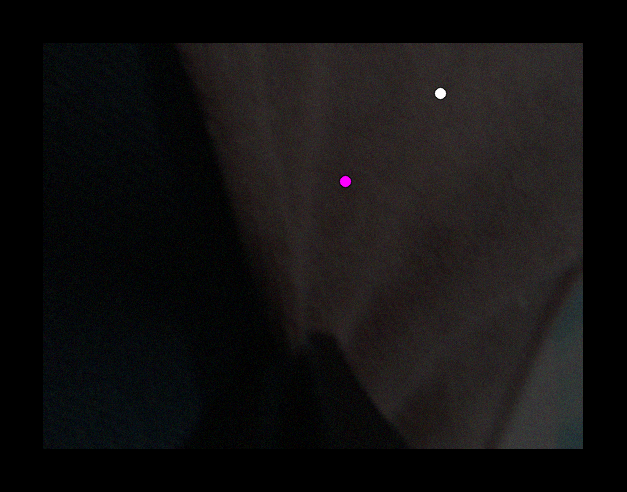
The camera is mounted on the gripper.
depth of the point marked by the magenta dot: 15cm
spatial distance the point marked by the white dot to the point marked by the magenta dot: 3cm
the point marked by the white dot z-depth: 16cm
